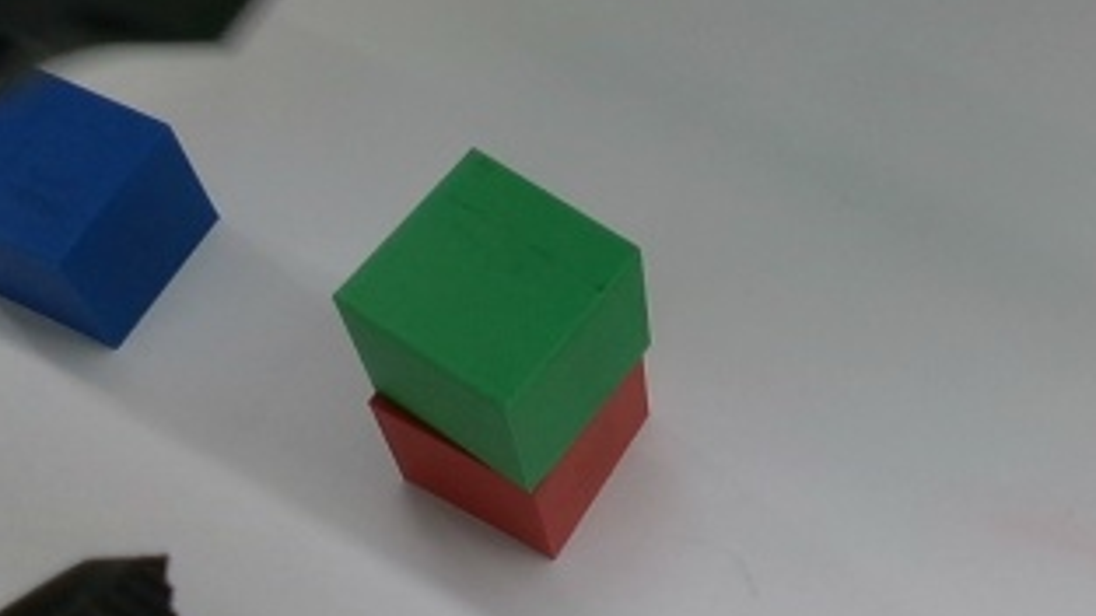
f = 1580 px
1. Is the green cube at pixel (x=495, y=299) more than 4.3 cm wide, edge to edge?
yep
